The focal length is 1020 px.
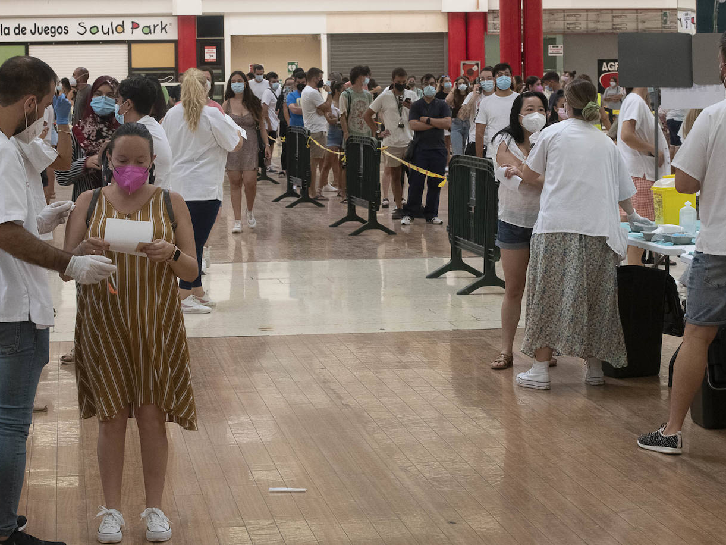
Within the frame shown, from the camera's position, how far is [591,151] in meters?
5.31

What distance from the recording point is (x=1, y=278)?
327cm

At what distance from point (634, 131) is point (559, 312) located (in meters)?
2.63

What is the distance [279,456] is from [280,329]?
2575mm

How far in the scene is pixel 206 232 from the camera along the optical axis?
24.4 feet

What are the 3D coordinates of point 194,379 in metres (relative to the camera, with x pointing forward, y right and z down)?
(5.89, -0.98, 0.62)

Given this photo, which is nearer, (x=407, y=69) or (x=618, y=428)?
(x=618, y=428)

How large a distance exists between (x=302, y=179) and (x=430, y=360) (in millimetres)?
8539

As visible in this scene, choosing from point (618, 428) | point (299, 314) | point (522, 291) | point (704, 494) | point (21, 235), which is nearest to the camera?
point (21, 235)

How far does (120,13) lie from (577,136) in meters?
28.3

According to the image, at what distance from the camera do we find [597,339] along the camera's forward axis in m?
5.49

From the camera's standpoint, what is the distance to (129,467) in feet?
14.7

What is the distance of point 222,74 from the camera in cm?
3142

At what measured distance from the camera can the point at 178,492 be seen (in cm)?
417

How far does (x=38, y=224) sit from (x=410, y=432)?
2.09 metres

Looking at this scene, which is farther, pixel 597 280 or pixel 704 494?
pixel 597 280

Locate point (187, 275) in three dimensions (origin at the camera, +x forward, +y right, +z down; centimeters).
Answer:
(365, -63, 1)

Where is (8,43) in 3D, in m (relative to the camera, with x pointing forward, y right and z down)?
(31.31, -10.95, -7.06)

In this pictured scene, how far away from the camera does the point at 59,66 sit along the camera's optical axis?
31.4 metres

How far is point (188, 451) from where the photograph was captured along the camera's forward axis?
4682 mm

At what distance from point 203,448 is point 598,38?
3121 cm

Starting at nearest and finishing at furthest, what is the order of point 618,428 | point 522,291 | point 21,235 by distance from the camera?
point 21,235 < point 618,428 < point 522,291
